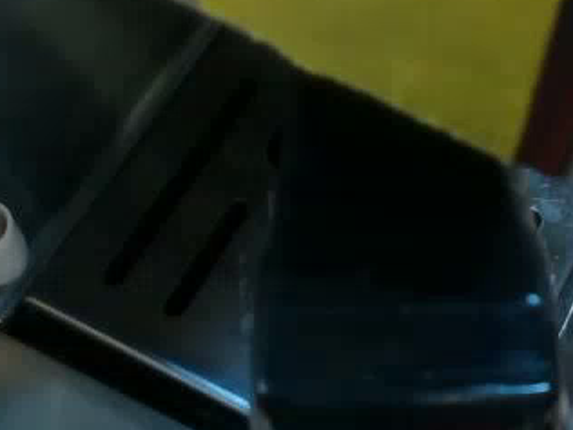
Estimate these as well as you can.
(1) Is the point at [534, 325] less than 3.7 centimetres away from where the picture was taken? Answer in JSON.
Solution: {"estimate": false}
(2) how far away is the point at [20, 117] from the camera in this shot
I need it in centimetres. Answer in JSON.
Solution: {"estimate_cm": 23.1}
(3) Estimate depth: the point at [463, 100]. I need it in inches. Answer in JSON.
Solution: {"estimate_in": 2.5}
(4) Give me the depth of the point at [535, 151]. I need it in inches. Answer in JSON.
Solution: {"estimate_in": 2.6}
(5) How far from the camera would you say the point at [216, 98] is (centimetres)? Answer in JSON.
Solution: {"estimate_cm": 28.5}
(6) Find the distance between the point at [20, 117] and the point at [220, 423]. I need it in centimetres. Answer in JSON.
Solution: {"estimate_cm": 7.8}
